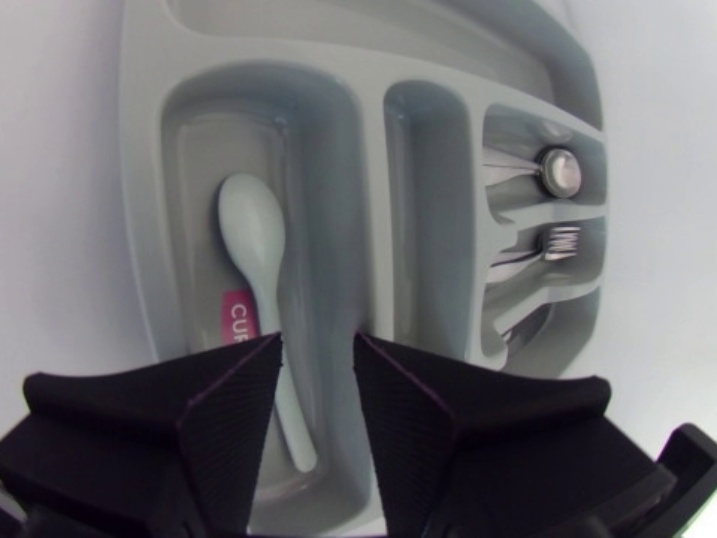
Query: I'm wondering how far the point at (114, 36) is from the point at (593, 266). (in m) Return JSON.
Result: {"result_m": 0.369}
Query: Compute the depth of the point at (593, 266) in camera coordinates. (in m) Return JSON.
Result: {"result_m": 0.265}
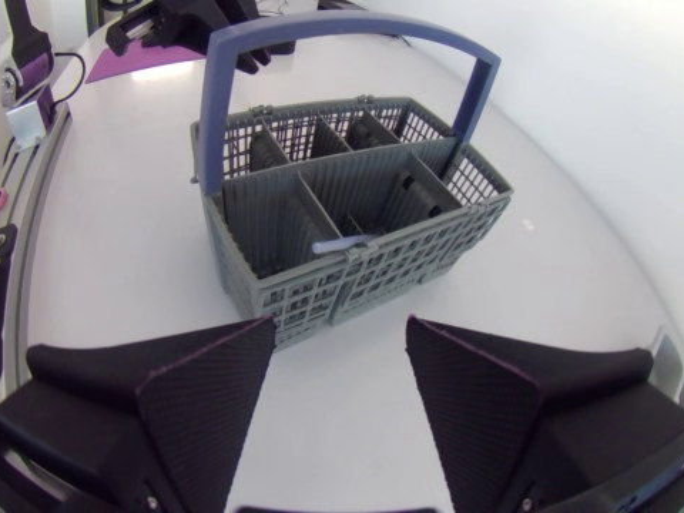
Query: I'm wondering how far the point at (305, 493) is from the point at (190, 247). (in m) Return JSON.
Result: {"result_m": 0.234}
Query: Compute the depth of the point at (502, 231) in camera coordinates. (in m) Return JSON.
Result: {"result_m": 0.387}
